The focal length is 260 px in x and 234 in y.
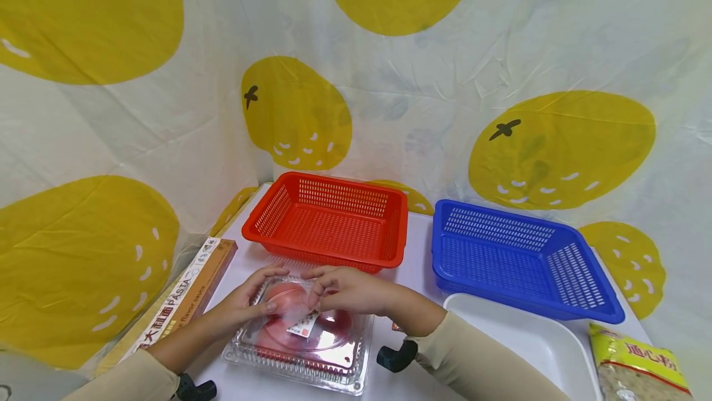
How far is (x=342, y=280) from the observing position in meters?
0.402

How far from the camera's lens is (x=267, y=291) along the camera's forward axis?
47.0 cm

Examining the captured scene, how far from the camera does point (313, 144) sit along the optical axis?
0.702 m

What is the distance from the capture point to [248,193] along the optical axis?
785 millimetres

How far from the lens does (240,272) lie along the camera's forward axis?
0.598 m

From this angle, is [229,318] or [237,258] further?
[237,258]

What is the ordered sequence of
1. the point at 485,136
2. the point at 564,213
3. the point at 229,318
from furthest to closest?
the point at 564,213, the point at 485,136, the point at 229,318

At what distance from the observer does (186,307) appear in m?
0.493

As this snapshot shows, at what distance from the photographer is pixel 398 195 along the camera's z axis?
688 mm

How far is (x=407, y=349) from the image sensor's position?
366 millimetres

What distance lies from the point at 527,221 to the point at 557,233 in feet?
0.231

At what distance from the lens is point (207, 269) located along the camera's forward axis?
55.9 cm

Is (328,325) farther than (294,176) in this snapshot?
No

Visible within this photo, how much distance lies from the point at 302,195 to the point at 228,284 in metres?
0.317

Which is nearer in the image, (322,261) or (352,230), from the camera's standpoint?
(322,261)

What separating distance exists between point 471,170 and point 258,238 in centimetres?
52.8

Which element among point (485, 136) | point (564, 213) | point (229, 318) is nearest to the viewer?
point (229, 318)

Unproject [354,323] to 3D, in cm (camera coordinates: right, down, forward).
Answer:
(0.8, 22.6, 42.9)

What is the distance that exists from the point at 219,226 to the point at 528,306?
72.9 cm

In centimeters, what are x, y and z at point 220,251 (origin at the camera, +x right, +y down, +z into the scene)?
(-29.6, 13.2, 59.7)

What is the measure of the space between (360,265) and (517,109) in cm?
48.1

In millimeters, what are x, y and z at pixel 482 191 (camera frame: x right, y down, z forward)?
(339, -23, 670)

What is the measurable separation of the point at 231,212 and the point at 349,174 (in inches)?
13.59
